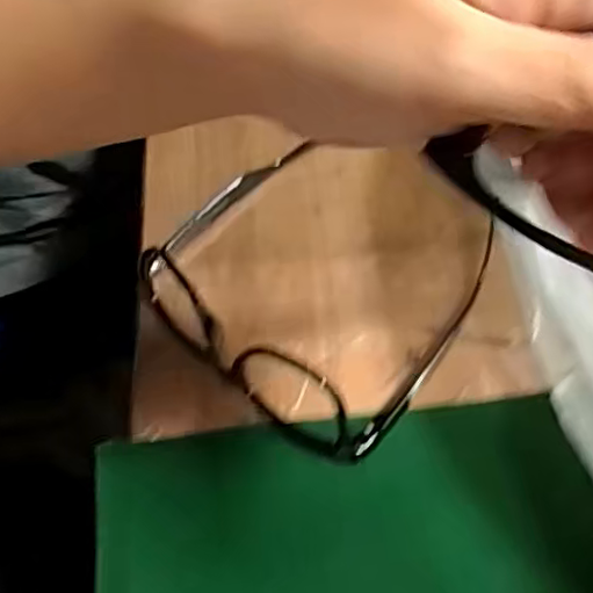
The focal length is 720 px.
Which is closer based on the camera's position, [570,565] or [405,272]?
[570,565]

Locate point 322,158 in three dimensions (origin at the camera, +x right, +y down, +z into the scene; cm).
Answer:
(1.5, -8.2, 41.6)

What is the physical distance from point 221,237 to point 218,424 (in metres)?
0.103

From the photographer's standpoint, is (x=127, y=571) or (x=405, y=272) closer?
(x=127, y=571)

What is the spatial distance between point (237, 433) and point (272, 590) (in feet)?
0.213

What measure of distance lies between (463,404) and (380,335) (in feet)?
0.170

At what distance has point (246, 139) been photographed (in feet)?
1.395

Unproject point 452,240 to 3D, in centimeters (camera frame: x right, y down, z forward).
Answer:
(8.4, -3.1, 38.1)

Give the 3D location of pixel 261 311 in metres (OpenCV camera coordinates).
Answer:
(-0.017, 0.006, 0.372)

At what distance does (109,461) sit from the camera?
1.093ft

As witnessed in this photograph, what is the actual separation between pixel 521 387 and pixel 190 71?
233 mm

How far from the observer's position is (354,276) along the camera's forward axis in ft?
1.241

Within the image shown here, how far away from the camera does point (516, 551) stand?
31.3 cm

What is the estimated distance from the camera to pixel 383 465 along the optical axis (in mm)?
330

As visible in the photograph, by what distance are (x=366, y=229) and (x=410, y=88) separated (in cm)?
24.5

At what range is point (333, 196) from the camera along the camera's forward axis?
40.2cm

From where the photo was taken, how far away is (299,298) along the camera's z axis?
0.373 m

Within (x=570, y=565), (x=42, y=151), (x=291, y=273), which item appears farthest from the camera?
(x=291, y=273)

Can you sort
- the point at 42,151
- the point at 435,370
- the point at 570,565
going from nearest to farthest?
the point at 42,151
the point at 570,565
the point at 435,370

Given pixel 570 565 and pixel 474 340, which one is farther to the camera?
pixel 474 340

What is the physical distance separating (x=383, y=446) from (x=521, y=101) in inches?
8.46

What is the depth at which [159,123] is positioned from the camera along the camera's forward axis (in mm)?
221

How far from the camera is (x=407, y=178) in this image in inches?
15.57
